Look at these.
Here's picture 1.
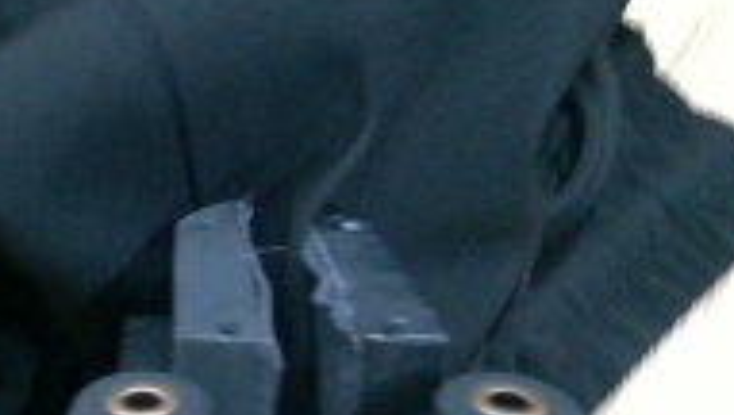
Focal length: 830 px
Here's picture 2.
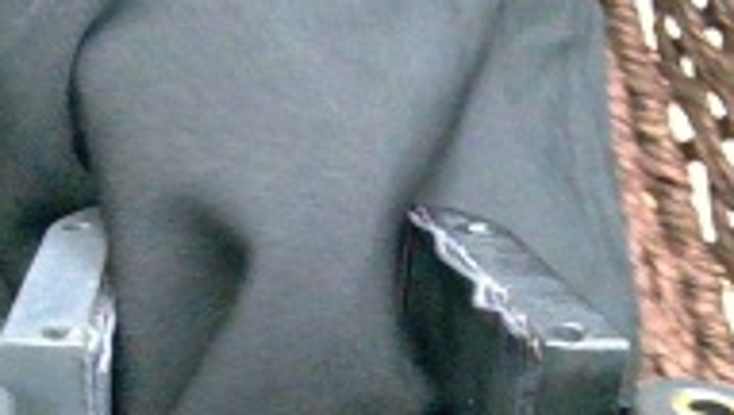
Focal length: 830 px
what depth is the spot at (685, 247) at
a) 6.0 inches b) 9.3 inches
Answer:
b) 9.3 inches
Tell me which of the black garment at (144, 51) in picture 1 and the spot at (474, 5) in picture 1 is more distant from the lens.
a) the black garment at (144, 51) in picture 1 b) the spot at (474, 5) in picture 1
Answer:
b) the spot at (474, 5) in picture 1
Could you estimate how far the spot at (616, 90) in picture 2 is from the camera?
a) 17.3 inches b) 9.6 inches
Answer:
b) 9.6 inches
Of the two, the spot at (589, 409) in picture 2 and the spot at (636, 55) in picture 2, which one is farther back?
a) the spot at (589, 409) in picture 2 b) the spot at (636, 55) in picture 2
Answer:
b) the spot at (636, 55) in picture 2
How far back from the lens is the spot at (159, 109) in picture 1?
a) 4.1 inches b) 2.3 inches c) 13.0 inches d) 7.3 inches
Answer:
a) 4.1 inches
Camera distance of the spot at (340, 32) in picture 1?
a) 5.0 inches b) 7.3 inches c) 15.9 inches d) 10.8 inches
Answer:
a) 5.0 inches
